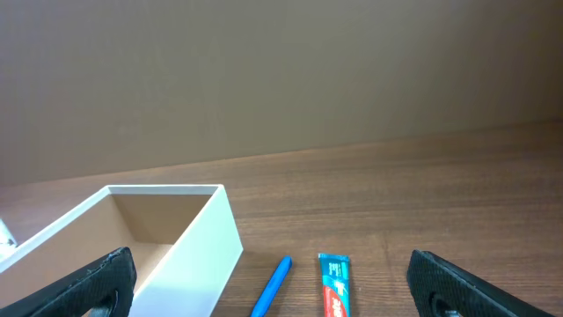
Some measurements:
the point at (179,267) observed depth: 0.248 m.
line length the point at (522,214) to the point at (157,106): 0.647 m.
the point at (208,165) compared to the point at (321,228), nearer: The point at (321,228).
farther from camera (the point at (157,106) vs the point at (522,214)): The point at (157,106).
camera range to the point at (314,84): 0.561 m.
